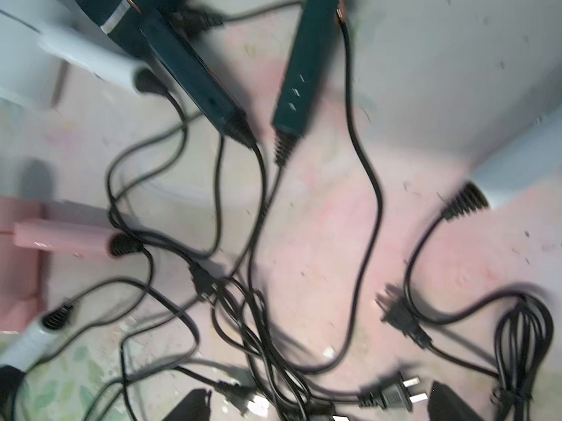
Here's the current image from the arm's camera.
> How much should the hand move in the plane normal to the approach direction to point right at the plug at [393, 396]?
7.3 cm right, 13.6 cm down
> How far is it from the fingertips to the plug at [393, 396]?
Approximately 18.3 cm
